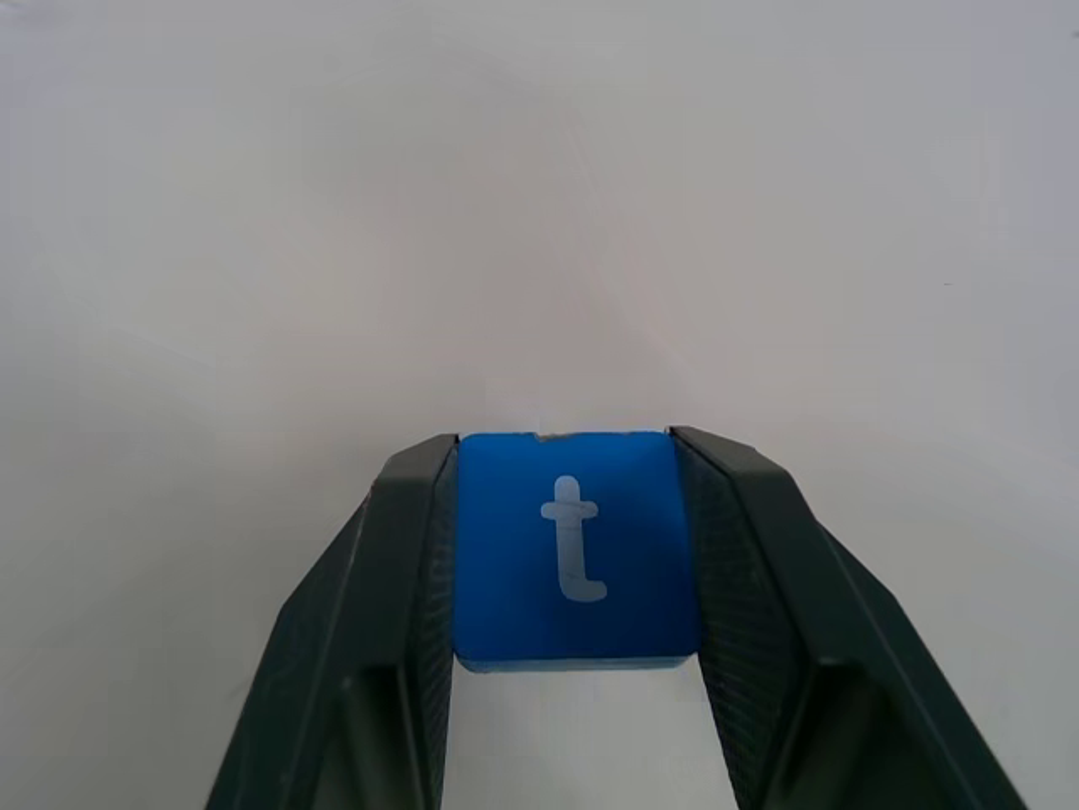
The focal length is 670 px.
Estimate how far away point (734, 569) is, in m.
0.07
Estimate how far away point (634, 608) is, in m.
0.09
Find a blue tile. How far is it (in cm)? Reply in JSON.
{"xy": [533, 603], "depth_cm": 8.6}
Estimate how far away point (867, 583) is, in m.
0.06
